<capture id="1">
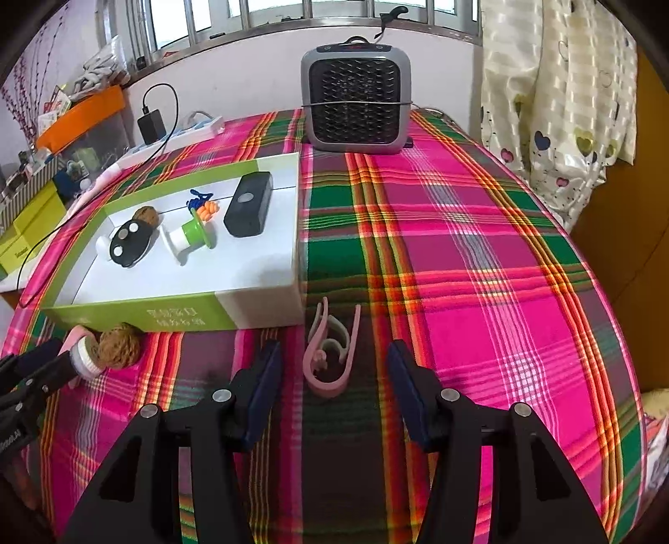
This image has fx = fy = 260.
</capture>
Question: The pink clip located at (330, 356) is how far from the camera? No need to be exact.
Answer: 0.13 meters or so.

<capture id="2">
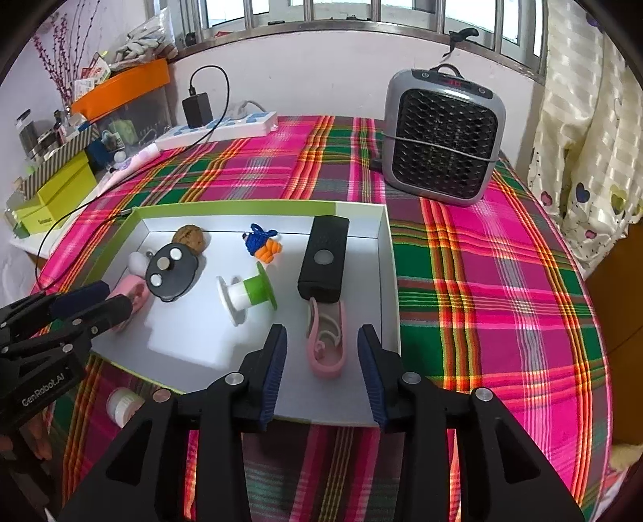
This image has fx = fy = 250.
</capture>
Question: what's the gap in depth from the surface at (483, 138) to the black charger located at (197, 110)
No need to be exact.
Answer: The black charger located at (197, 110) is 0.18 meters farther back.

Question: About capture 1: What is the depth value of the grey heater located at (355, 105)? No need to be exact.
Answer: Approximately 0.22 meters.

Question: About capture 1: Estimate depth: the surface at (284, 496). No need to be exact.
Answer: Roughly 0.08 meters from the viewpoint.

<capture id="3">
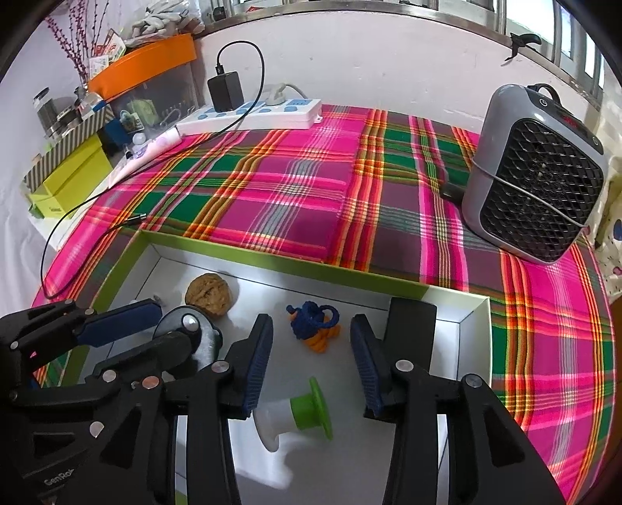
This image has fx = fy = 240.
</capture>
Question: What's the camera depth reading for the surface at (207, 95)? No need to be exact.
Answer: It's about 0.47 meters away.

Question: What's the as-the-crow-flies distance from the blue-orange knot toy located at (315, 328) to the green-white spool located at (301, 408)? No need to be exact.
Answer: Around 0.04 meters, point to point.

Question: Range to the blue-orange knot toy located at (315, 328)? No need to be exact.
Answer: Roughly 0.12 meters from the viewpoint.

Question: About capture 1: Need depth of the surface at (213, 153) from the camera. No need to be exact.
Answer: 0.31 meters from the camera.

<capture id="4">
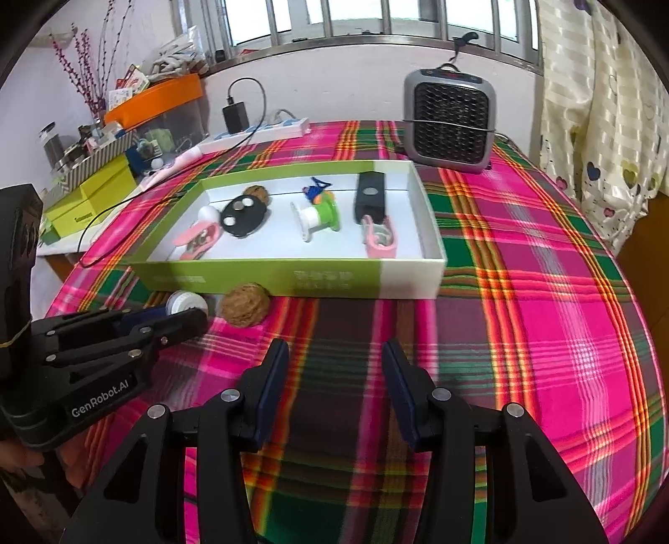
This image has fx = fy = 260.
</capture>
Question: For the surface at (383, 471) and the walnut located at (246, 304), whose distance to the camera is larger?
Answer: That's the walnut located at (246, 304).

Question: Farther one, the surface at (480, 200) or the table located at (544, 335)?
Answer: It's the surface at (480, 200).

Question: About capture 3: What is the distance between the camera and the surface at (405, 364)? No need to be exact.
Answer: 0.08 meters.

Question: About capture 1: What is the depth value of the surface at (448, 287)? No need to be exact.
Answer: 0.15 meters, roughly.

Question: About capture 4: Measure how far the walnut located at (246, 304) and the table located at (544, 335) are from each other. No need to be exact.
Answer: About 0.20 meters.

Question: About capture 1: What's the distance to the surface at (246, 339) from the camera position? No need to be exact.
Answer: It's 0.13 meters away.

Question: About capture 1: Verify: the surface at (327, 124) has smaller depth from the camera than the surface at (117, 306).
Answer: No.

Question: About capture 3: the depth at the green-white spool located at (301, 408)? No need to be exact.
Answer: It's roughly 0.09 meters from the lens.

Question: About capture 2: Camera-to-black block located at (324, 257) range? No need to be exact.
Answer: Somewhere near 0.16 meters.

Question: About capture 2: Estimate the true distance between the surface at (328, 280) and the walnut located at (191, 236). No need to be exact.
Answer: About 0.12 meters.

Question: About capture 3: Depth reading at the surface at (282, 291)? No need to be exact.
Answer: The depth is 0.15 meters.

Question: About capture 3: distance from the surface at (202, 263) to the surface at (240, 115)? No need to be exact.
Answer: I'd say 0.26 meters.

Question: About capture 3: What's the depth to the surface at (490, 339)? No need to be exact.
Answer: Close to 0.09 meters.

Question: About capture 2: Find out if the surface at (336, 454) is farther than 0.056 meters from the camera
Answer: Yes.

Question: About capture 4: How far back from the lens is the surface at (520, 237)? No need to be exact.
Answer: Around 0.19 meters.

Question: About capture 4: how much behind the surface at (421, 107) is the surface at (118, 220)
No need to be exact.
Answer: Around 0.09 meters deeper.

